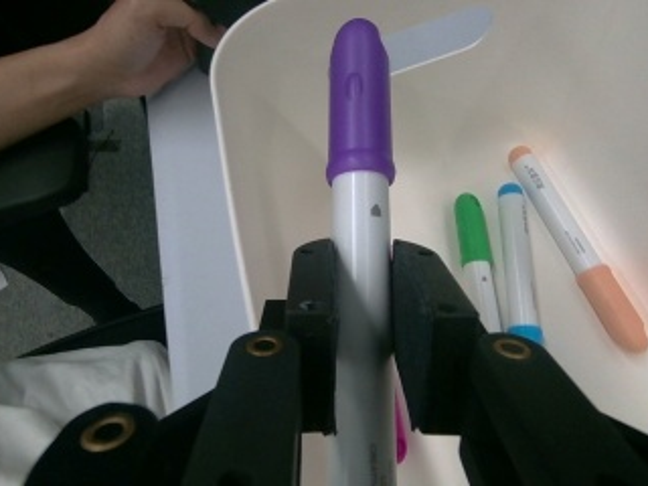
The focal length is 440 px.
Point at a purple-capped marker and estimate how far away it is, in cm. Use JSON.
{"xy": [361, 126], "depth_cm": 10.5}
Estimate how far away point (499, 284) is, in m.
0.25
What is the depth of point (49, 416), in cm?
34.7
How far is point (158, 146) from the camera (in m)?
0.35
